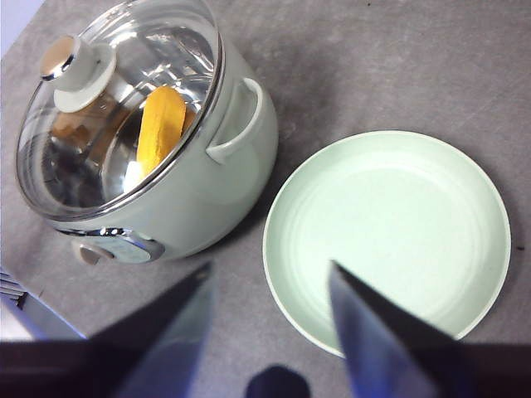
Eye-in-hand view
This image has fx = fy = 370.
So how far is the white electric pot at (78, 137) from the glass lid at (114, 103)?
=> 2.4 in
